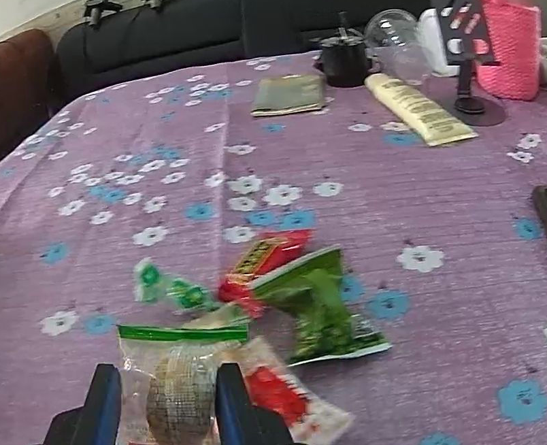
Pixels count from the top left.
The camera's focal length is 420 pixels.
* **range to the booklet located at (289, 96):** 48cm
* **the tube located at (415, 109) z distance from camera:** 37cm
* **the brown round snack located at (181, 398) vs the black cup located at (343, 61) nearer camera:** the brown round snack
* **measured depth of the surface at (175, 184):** 36cm
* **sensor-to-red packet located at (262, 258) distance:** 24cm
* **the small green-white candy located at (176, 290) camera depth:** 23cm
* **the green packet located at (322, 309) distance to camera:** 19cm
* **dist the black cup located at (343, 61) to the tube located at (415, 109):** 14cm
